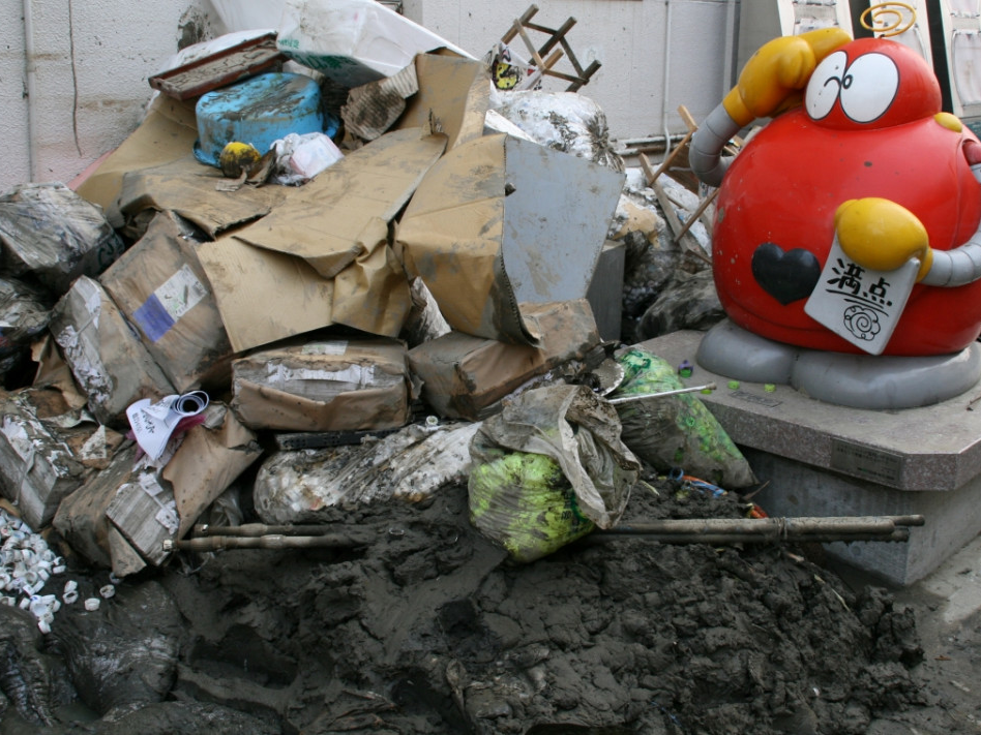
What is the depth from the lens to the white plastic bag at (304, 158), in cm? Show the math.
Opposite edges: (275, 155), (343, 155)
Actual size across the view ≈ 30.6 cm
Size in the image = 343 - 275 = 68 px
Focal length ≈ 950 px
Depth = focal length * actual size / size in the image = 950 * 30.6 / 68 = 427.5 cm
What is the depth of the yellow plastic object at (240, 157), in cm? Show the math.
Opposite edges: (219, 159), (261, 159)
Actual size across the view ≈ 18.8 cm
Size in the image = 261 - 219 = 42 px
Depth = focal length * actual size / size in the image = 950 * 18.8 / 42 = 425.2 cm
